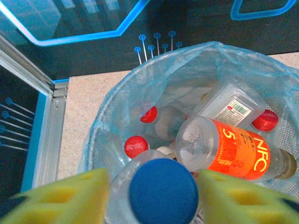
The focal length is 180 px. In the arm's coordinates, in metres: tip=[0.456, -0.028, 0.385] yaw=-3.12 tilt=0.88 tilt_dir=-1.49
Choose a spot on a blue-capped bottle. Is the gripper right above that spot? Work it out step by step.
Blue-capped bottle: pixel (163, 190)
Where the gripper would land: (152, 178)
Gap right in the picture ≈ 0.006 m
Gap up in the picture ≈ -0.005 m
Picture right, in the arm's axes = (cos(yaw), sin(yaw)) = (cos(-3.12), sin(-3.12)) = (-1.000, -0.022)
Picture up, in the arm's axes = (-sin(yaw), cos(yaw)) = (0.022, -1.000)
Move = gap right · picture right + gap up · picture up = 0.006 · (-1.000, -0.022) + (-0.005) · (0.022, -1.000) = (-0.006, 0.005) m
Target = tip + move = (0.456, -0.028) + (-0.006, 0.005) = (0.450, -0.023) m
Length of the move = √((-0.006)² + 0.005²) = 0.008 m
Lined up (within 0.02 m)? 0.008 < 0.02, so yes
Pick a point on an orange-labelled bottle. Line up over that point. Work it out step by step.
Orange-labelled bottle: pixel (233, 149)
Where the gripper would land: (152, 178)
Gap right in the picture ≈ 0.074 m
Gap up in the picture ≈ 0.031 m
Picture right, in the arm's axes = (cos(yaw), sin(yaw)) = (cos(-3.12), sin(-3.12)) = (-1.000, -0.022)
Picture up, in the arm's axes = (-sin(yaw), cos(yaw)) = (0.022, -1.000)
Move = gap right · picture right + gap up · picture up = 0.074 · (-1.000, -0.022) + 0.031 · (0.022, -1.000) = (-0.073, -0.033) m
Target = tip + move = (0.456, -0.028) + (-0.073, -0.033) = (0.383, -0.061) m
Length of the move = √((-0.073)² + (-0.033)²) = 0.080 m
Lined up before the move (within 0.02 m)? 0.080 ≥ 0.02, so no
